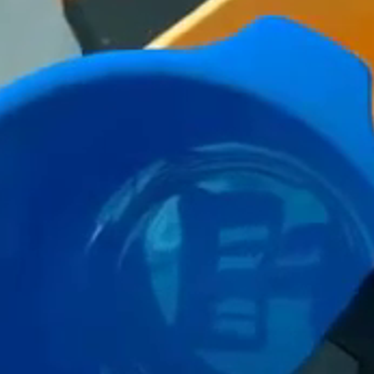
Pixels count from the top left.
Prompt: Can you see whether the blue measuring cup at [145, 282] or the point at [44, 5] is farther from the camera?
Response: the point at [44, 5]

Prompt: Is the point at [230, 256] nearer to the camera than the point at [1, 22], or the other way round?
Response: the point at [230, 256]

Prompt: Distance of the point at [122, 344] from camera < 9 cm? True or false?
Response: false

Prompt: depth of the point at [83, 156]
Response: 12 cm

Prompt: When you look at this photo, can you tell me which of the two, the point at [137, 210] or the point at [275, 31], is positioned farther away from the camera that took it?
Response: the point at [137, 210]

